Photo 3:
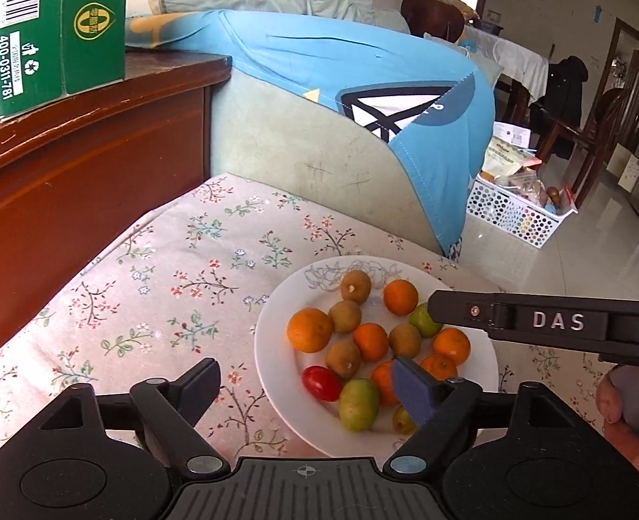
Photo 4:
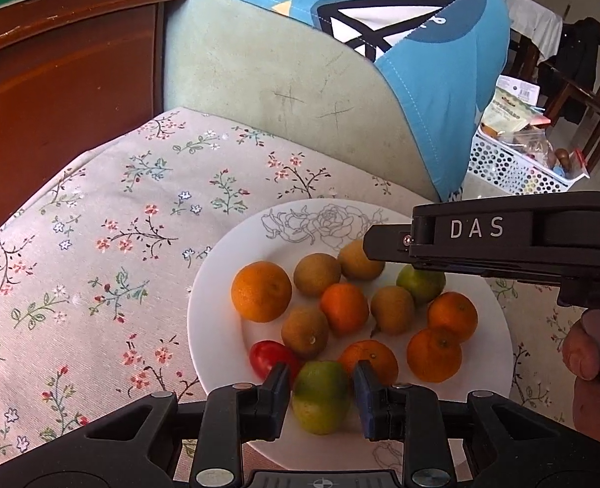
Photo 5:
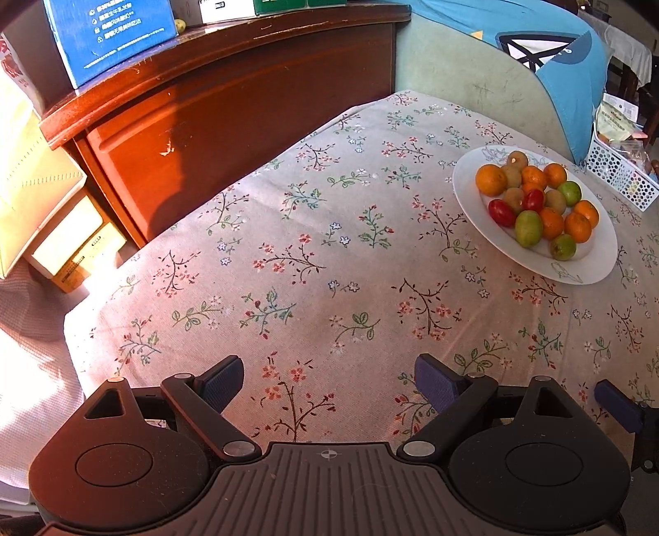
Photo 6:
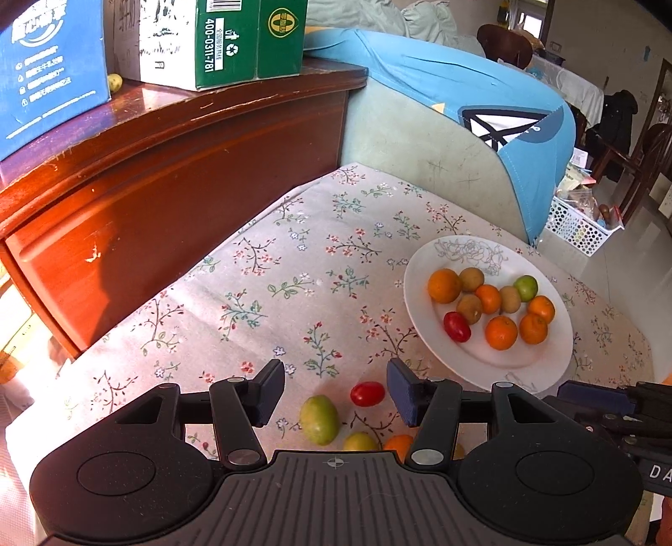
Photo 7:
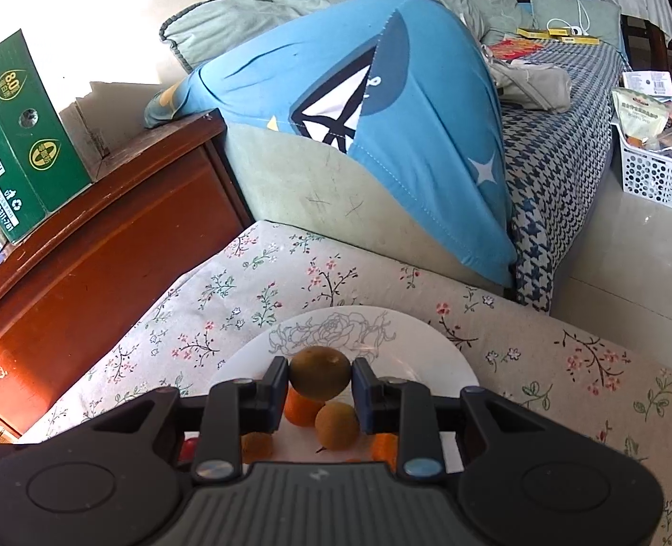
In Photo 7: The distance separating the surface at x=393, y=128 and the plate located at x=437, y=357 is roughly 150 mm.
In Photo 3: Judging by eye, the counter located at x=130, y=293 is 279 mm from the camera.
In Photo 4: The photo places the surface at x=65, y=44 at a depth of 221 mm.
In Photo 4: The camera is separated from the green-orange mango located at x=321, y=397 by 156 mm.
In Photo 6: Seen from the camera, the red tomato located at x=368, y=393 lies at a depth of 223 mm.
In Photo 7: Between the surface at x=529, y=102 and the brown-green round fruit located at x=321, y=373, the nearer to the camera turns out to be the brown-green round fruit located at x=321, y=373.
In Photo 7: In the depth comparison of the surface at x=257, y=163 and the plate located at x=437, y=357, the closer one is the plate located at x=437, y=357.
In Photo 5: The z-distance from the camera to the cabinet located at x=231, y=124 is 280 mm.
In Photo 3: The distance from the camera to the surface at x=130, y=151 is 297 mm.
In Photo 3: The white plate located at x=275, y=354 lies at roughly 248 mm from the camera.
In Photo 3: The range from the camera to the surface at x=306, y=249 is 354 mm.
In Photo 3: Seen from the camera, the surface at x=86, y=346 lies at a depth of 230 mm.
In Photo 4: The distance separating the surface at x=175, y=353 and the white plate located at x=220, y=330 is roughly 30 mm.
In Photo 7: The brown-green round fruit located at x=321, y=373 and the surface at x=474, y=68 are 192 mm apart.
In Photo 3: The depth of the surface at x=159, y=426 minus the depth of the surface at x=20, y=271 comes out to -146 mm.
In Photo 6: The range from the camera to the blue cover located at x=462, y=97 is 320 mm.
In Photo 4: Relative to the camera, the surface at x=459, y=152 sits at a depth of 292 mm.
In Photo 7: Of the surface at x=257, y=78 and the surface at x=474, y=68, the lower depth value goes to the surface at x=474, y=68.
